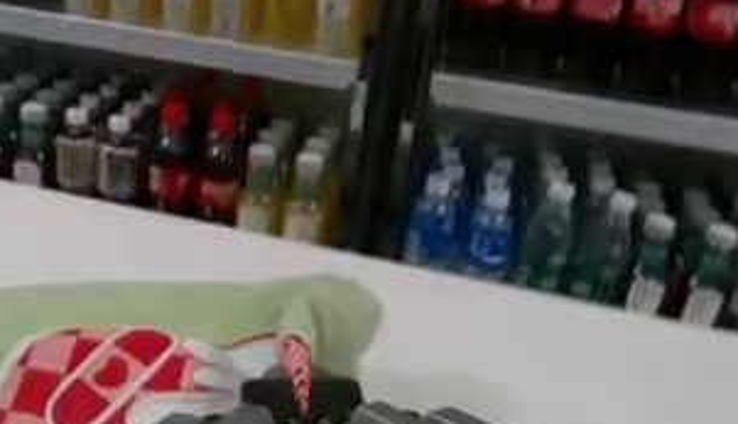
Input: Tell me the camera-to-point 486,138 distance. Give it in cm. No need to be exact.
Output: 133
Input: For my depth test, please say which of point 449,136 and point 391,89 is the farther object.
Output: point 449,136
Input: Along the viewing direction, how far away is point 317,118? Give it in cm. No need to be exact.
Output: 130
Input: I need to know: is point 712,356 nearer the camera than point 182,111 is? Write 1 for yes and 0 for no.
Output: 1
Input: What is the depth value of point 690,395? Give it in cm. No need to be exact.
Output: 34
